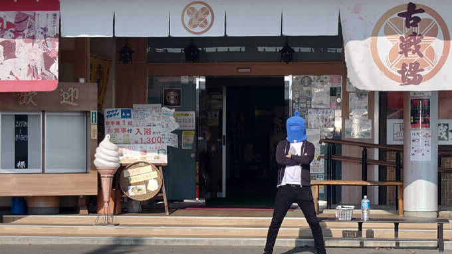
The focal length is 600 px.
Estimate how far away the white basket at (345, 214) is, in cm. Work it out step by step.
Endpoints: (335, 212), (353, 212)
Real size ≈ 25.6 cm
Apparent size = 353 - 335 = 18 px
Distance from the camera = focal length · real size / apparent size = 600 · 25.6 / 18 = 853.3 cm
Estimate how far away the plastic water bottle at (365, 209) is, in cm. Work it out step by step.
Endpoints: (365, 195), (365, 220)
Real size ≈ 36.4 cm
Apparent size = 220 - 195 = 25 px
Distance from the camera = focal length · real size / apparent size = 600 · 36.4 / 25 = 873.6 cm
